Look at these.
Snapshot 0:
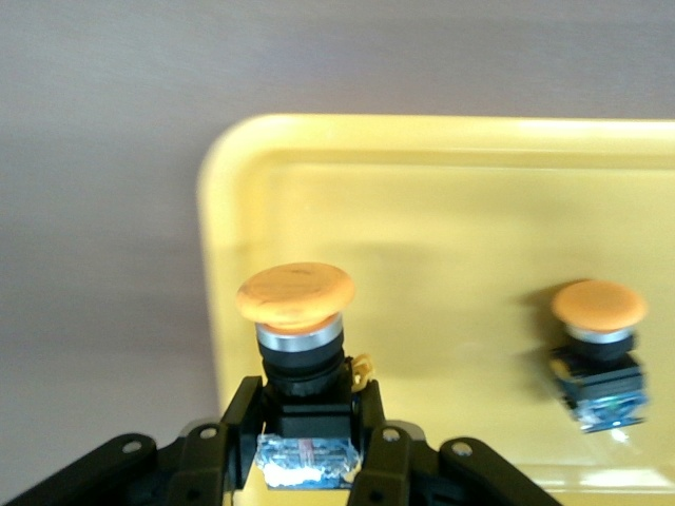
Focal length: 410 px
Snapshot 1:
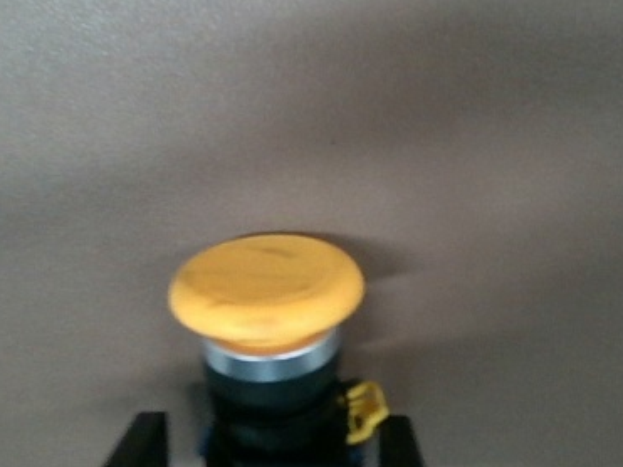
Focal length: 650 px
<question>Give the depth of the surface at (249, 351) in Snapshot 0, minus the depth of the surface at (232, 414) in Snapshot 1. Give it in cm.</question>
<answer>8.3 cm</answer>
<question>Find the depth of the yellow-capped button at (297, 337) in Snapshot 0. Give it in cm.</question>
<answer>13.3 cm</answer>
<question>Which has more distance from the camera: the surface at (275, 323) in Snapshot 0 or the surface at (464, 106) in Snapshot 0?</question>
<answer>the surface at (464, 106) in Snapshot 0</answer>
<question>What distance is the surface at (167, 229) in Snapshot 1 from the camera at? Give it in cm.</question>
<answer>15.2 cm</answer>
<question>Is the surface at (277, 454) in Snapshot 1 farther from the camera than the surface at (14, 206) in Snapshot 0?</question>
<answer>no</answer>
